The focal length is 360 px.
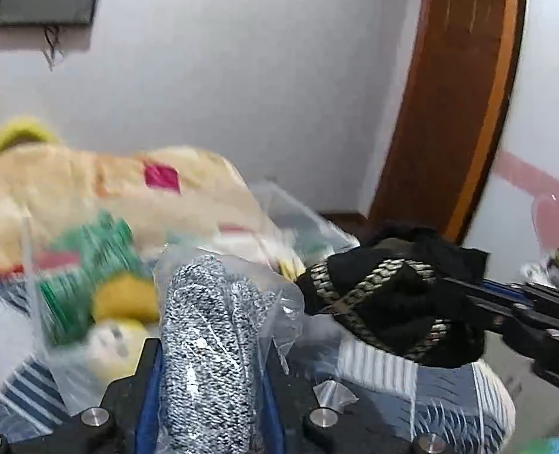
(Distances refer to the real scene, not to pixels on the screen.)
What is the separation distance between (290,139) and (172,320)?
1.991 m

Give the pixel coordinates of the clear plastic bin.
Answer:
[70, 284]

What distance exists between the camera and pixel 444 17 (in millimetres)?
1899

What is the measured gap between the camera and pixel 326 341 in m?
0.311

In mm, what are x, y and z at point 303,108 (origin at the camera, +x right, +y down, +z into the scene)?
(151, -667, 1973)

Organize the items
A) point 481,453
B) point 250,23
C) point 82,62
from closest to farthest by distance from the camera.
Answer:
point 481,453 < point 82,62 < point 250,23

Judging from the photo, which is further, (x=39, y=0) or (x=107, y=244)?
(x=39, y=0)

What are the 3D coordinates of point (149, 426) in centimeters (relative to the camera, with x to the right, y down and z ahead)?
(-3.2, 5.1, 7.8)

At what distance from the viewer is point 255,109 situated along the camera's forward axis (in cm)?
180.6

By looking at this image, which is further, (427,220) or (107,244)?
(427,220)

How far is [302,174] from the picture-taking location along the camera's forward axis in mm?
2196

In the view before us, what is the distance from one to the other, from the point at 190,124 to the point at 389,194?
1.428m

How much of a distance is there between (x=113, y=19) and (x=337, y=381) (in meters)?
1.530

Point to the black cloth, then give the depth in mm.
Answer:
(399, 308), 166 mm

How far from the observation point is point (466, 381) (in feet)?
0.969

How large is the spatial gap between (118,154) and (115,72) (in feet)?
1.253

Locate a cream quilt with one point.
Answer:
(105, 196)

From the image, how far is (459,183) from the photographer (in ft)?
6.362

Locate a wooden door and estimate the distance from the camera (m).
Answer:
[464, 73], 1.852 m

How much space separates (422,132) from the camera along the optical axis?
2159 millimetres

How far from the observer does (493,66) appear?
1678mm
